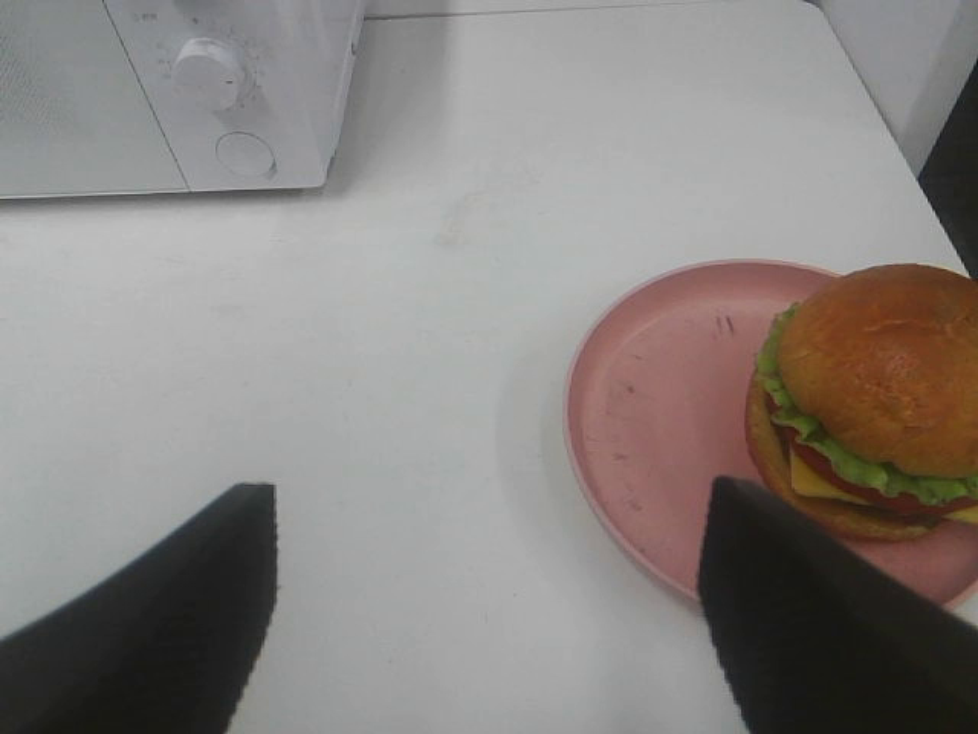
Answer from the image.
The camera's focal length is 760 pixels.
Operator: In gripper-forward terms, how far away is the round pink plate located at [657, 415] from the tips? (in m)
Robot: 0.257
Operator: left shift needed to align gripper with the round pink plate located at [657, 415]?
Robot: Nope.
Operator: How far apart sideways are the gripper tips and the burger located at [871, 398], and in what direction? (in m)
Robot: right: 0.151
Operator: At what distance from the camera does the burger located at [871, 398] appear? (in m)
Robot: 0.298
